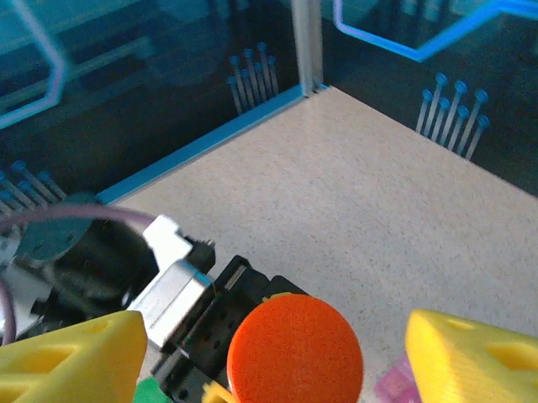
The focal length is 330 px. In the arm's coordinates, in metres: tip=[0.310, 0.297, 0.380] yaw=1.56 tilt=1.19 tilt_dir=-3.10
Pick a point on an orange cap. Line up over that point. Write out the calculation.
Orange cap: pixel (294, 353)
Where the gripper would land: (288, 364)
Gap right in the image ≈ 0.003 m
Gap up in the image ≈ 0.004 m
Image right, in the arm's axes = (cos(yaw), sin(yaw)) = (cos(1.56), sin(1.56)) = (0.011, 1.000)
Image up, in the arm's axes = (-sin(yaw), cos(yaw)) = (-1.000, 0.011)
Move = gap right * image right + gap up * image up = 0.003 * (0.011, 1.000) + 0.004 * (-1.000, 0.011) = (-0.004, 0.003) m
New position = tip + move = (0.310, 0.297) + (-0.004, 0.003) = (0.306, 0.300) m
Length of the move = sqrt((-0.004)^2 + 0.003^2) = 0.005 m
Lined up already (within 0.02 m)? 0.005 < 0.02, so yes
